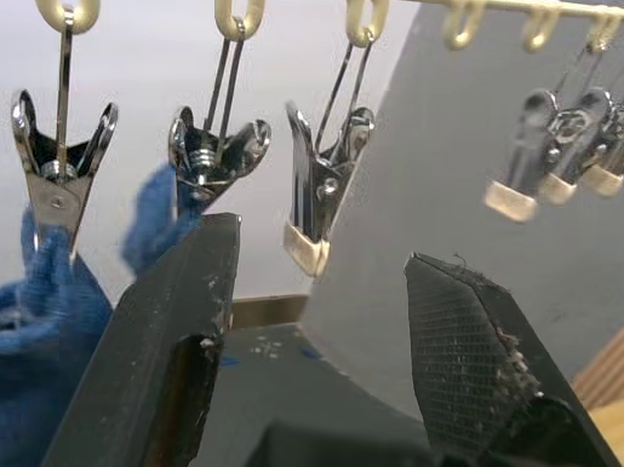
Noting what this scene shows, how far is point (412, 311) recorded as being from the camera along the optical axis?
0.329ft

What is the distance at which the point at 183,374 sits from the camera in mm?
64

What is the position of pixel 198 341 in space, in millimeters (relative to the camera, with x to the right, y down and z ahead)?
(-15, 15, 64)

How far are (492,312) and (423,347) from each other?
19 millimetres

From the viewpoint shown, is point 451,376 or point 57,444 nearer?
point 57,444

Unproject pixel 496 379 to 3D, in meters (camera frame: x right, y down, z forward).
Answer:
(0.026, 0.021, 0.069)

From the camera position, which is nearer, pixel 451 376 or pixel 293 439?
pixel 293 439

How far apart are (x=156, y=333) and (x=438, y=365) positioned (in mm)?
49

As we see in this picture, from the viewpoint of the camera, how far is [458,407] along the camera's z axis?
0.251 feet

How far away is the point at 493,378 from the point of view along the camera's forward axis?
0.070 metres

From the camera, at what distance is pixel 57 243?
12.6 centimetres

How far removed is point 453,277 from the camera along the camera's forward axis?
3.54 inches

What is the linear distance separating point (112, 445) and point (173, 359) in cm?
1.4

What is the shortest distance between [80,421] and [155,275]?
26 mm

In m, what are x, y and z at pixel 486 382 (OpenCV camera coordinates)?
(0.026, 0.022, 0.071)

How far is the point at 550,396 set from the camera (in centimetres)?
6.3

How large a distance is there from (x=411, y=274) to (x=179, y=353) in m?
0.060

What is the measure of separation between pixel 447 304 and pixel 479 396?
19mm

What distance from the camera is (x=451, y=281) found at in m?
0.089

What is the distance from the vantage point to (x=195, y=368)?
0.065 meters
